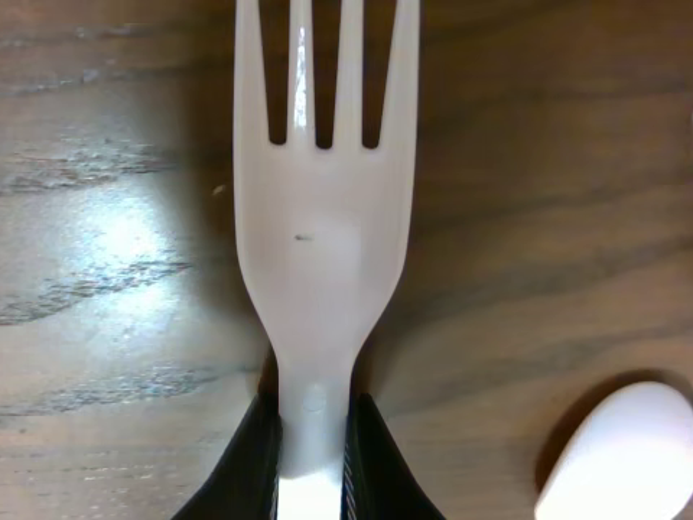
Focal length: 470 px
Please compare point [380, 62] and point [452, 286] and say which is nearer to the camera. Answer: Point [380, 62].
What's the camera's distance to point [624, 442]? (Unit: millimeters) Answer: 103 mm.
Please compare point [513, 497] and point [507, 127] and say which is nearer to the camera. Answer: Point [507, 127].
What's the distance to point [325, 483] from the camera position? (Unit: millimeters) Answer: 92 mm.
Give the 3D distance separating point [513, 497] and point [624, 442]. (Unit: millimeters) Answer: 34 mm.
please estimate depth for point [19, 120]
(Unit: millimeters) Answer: 61 mm.
